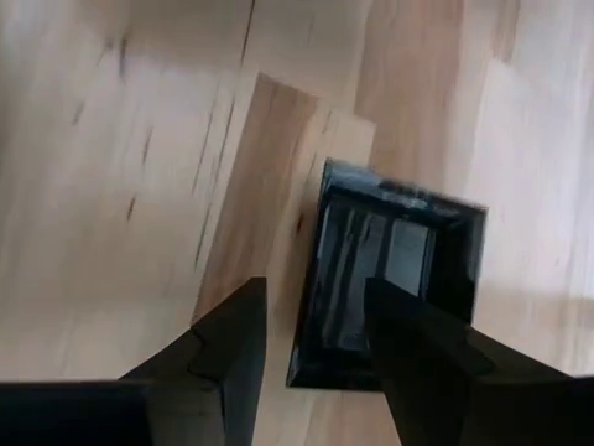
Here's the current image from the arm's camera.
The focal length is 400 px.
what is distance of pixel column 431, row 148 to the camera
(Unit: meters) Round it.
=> 0.16
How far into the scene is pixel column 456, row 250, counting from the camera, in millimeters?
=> 139
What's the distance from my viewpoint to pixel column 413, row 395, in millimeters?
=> 77
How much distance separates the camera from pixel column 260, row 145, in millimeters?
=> 128
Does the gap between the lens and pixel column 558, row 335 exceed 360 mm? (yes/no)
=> No.
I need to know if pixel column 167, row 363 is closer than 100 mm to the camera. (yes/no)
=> Yes.
